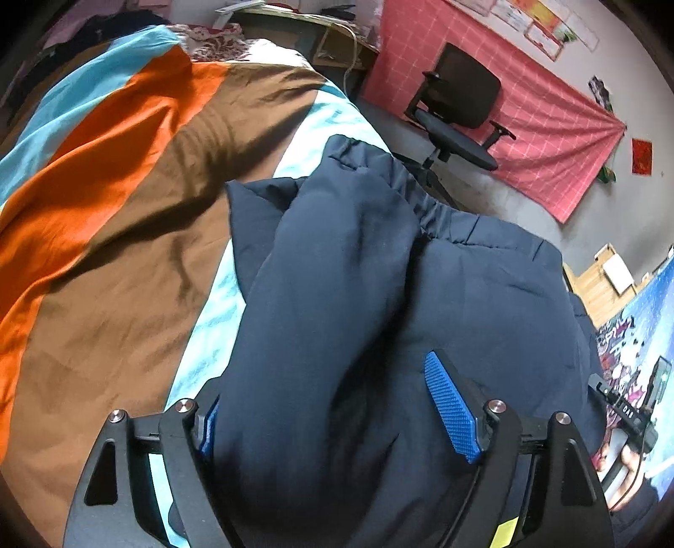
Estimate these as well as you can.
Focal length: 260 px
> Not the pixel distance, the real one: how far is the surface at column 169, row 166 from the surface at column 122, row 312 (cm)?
My estimate is 17 centimetres.
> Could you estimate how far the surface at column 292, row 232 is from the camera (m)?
The camera is 0.12 metres from the surface at column 292, row 232.
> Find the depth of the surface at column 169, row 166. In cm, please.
The surface at column 169, row 166 sits about 23 centimetres away.
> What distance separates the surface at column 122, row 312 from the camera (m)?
Somewhere near 0.15 metres.
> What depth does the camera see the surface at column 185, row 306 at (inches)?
Roughly 8 inches.
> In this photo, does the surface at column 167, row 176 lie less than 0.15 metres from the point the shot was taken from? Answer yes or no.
No
